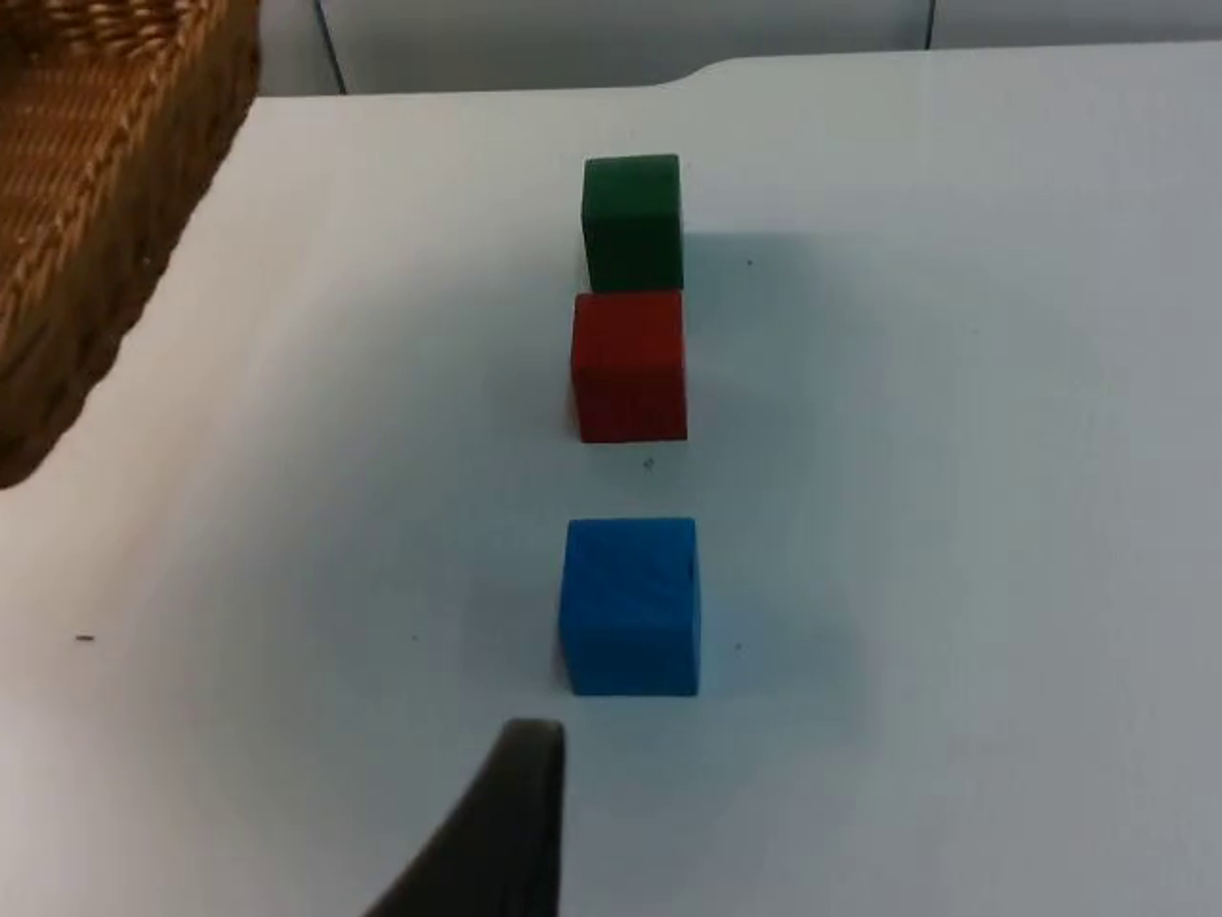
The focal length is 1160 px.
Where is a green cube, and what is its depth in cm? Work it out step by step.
Position in the image: (631, 199)
Edges: (583, 225), (680, 222)
Size in pixels = √((680 − 583)² + (225 − 222)²) = 97 px
True size ≈ 4.7 cm
Distance from the camera = focal length × true size ÷ size in pixels = 1160 × 4.7 ÷ 97 = 56.2 cm
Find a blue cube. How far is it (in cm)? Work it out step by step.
Position in the image: (631, 591)
Edges: (630, 520), (630, 694)
Size in pixels = 694 − 520 = 174 px
True size ≈ 6.8 cm
Distance from the camera = focal length × true size ÷ size in pixels = 1160 × 6.8 ÷ 174 = 45.3 cm
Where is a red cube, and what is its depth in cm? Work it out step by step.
Position in the image: (631, 386)
Edges: (625, 292), (630, 439)
Size in pixels = √((630 − 625)² + (439 − 292)²) = 147 px
True size ≈ 6.7 cm
Distance from the camera = focal length × true size ÷ size in pixels = 1160 × 6.7 ÷ 147 = 52.9 cm
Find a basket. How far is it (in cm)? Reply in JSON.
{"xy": [83, 109], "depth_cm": 50.0}
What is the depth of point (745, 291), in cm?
60.8
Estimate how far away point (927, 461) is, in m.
0.520
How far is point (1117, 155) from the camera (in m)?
0.656
